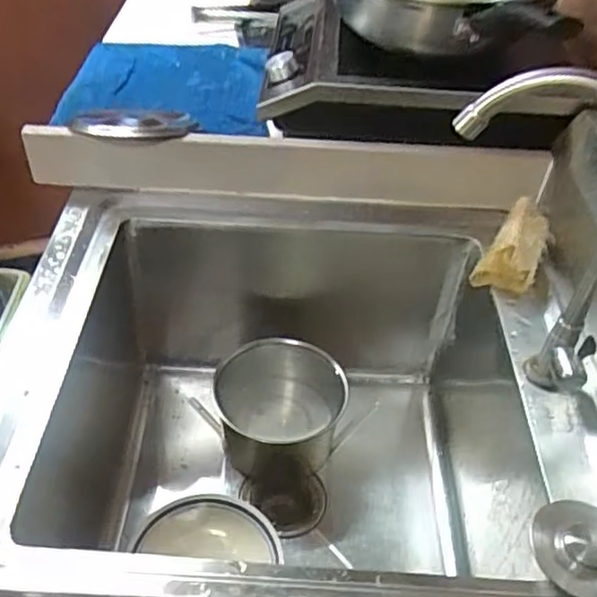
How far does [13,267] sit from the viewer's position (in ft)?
5.735

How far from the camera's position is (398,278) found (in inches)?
36.79

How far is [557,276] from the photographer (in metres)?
0.786

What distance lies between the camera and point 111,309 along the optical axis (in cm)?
108.0

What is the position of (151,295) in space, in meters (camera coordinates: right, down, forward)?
(-0.236, -0.004, 1.044)

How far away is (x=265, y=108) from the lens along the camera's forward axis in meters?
0.828

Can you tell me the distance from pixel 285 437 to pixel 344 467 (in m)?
0.143

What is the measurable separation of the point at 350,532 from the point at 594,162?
52.0cm

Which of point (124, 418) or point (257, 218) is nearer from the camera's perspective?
point (257, 218)

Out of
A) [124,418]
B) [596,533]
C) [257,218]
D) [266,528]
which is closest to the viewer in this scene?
[596,533]

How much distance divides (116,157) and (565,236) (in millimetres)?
538

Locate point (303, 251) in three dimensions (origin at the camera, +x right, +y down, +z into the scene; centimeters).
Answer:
(0.6, -6.2, 88.2)

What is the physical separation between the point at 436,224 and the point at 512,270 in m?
0.141

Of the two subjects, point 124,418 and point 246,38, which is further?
point 246,38

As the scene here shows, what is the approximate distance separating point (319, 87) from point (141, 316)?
1.595 ft

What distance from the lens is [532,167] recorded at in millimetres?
817

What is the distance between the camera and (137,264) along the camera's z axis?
100.2 centimetres

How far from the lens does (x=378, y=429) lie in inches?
36.85

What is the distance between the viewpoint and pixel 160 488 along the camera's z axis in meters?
0.820

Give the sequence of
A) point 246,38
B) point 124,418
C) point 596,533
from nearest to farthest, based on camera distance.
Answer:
point 596,533
point 124,418
point 246,38

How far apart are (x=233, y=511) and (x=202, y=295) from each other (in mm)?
372

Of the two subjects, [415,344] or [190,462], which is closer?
[190,462]

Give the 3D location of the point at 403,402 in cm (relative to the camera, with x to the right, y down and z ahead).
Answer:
(15.6, 15.6, 96.3)
